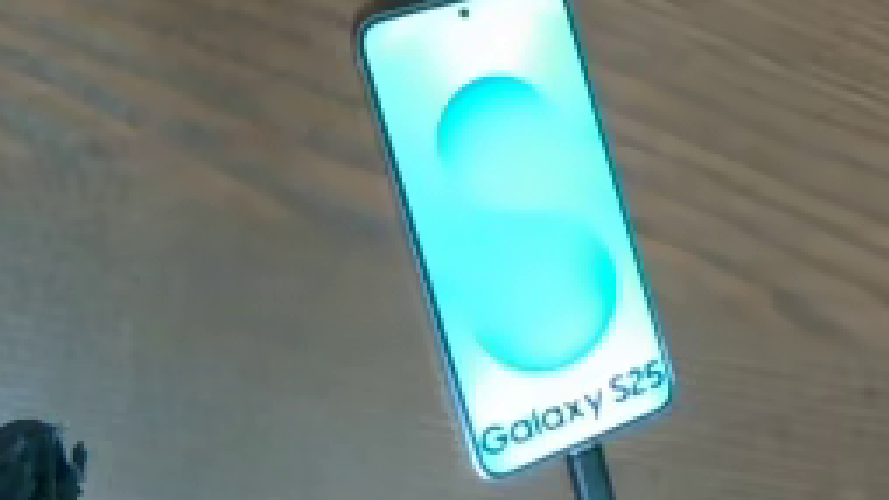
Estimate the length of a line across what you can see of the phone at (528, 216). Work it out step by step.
Real size ≈ 6.7 cm
Edges: (415, 248), (617, 192)
Apparent size = √((617 - 415)² + (248 - 192)²) = 210 px
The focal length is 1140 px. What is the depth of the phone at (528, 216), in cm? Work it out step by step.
Depth = focal length · real size / apparent size = 1140 · 6.7 / 210 = 36.4 cm
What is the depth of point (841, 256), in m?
0.414
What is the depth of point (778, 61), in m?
0.409
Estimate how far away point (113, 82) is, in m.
0.318
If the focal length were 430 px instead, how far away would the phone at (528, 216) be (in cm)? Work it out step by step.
Depth = focal length · real size / apparent size = 430 · 6.7 / 210 = 13.7 cm
